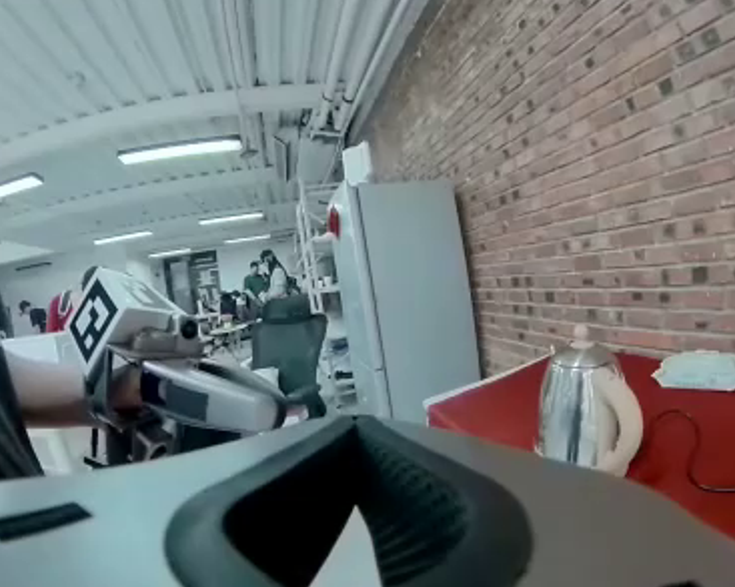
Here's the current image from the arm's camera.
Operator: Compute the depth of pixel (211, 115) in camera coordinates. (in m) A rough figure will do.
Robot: Approximately 2.24 meters.
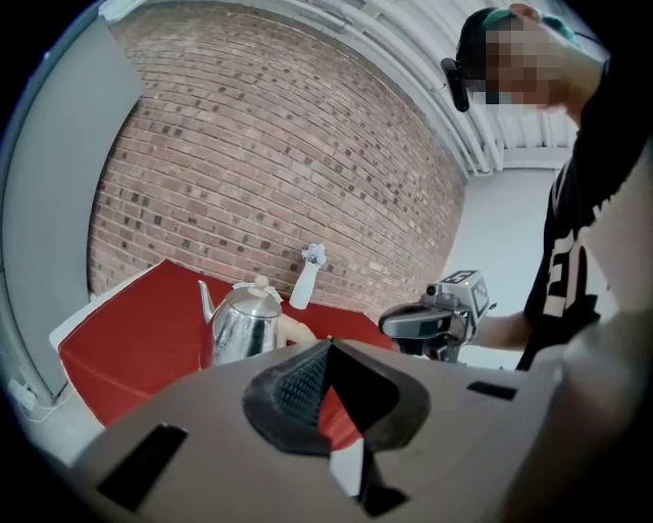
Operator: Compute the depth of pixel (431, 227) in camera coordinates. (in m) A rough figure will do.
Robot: Approximately 1.21 meters.
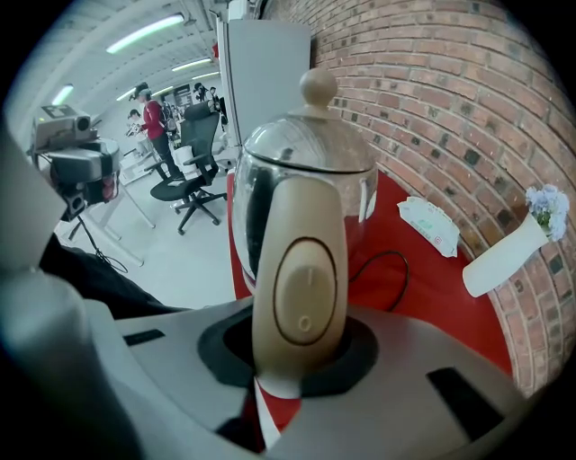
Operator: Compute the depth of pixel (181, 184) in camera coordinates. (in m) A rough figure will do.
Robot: Approximately 0.93 meters.
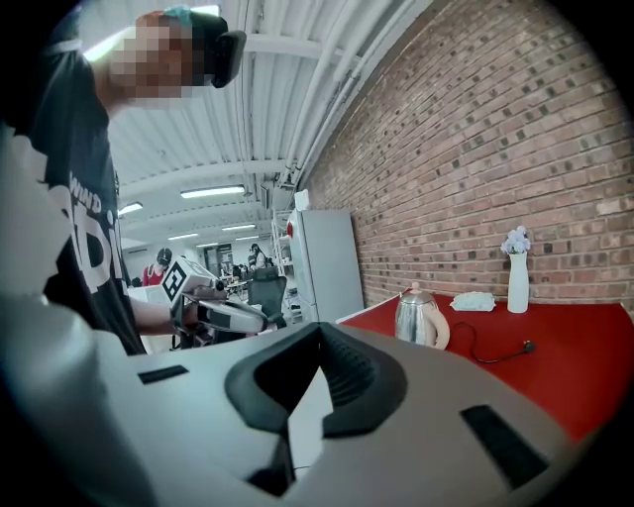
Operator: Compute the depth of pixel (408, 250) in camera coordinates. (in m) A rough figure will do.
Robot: Approximately 0.95 meters.
